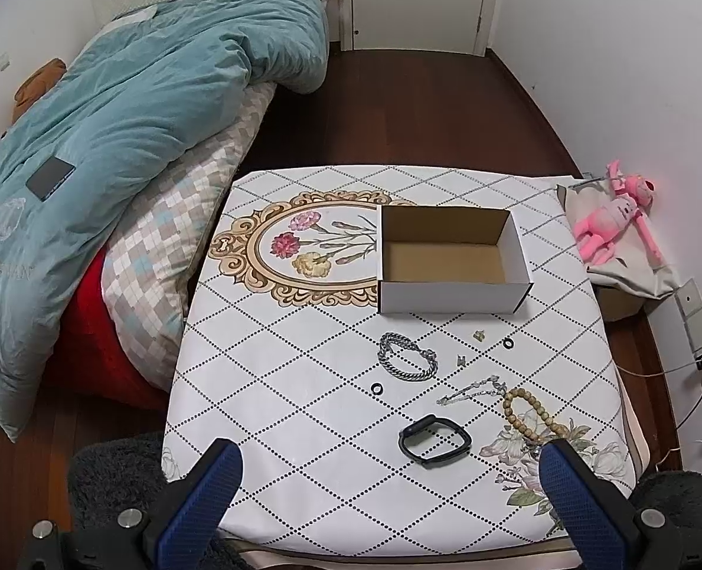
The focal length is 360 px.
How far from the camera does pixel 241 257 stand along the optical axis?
49.9cm

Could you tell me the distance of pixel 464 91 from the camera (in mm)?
1623

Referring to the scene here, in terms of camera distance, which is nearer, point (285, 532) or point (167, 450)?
point (285, 532)

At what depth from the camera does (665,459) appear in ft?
1.968

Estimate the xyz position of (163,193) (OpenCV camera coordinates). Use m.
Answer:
(-0.322, -0.164, 0.550)

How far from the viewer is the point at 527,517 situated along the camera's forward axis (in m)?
0.289

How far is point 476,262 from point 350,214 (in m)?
0.195

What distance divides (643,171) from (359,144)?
1.008 m

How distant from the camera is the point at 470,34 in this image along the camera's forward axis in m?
1.812

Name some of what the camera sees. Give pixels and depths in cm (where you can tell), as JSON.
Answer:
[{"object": "wooden bead bracelet", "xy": [531, 420]}, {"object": "thin silver chain", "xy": [472, 390]}, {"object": "silver chain bracelet", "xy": [407, 357]}, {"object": "white diamond-pattern cloth", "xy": [291, 395], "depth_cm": 38.5}, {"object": "teal duvet", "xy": [108, 130], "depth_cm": 44.9}, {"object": "black band", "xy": [434, 441]}]

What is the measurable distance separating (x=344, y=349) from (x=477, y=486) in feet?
0.704

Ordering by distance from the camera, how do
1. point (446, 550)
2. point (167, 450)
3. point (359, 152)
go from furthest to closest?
point (359, 152) > point (167, 450) > point (446, 550)

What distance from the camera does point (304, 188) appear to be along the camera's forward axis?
0.571 m

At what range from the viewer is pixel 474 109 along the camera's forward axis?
151.0 cm

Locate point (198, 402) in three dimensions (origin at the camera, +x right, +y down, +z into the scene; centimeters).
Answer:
(-18.3, 13.1, 38.5)

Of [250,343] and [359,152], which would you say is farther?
[359,152]

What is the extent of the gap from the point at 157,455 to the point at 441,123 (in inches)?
60.23

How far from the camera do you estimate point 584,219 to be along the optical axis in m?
0.838
